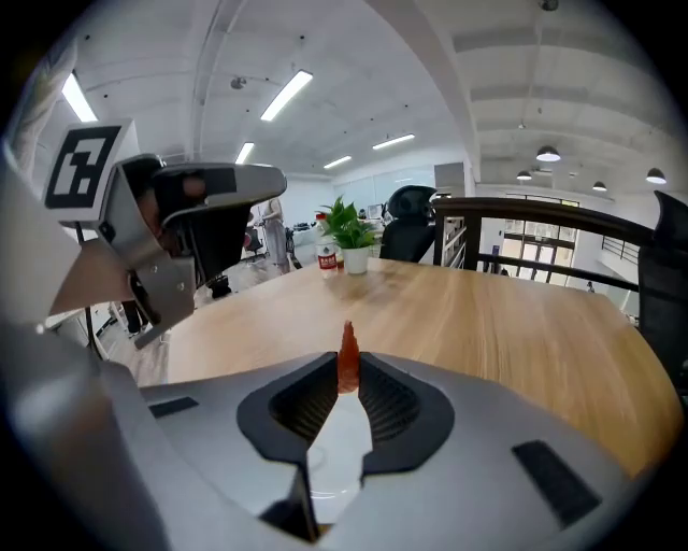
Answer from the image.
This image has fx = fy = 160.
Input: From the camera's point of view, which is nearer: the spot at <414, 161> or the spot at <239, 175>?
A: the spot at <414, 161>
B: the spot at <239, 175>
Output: B
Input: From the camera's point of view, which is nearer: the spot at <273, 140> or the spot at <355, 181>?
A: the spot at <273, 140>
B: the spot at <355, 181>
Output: A
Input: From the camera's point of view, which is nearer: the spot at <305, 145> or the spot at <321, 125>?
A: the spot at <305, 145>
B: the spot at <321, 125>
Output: B
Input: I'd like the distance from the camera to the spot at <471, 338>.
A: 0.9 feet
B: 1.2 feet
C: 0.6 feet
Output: A
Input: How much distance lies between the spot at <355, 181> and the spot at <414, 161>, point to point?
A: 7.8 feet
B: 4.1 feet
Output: A
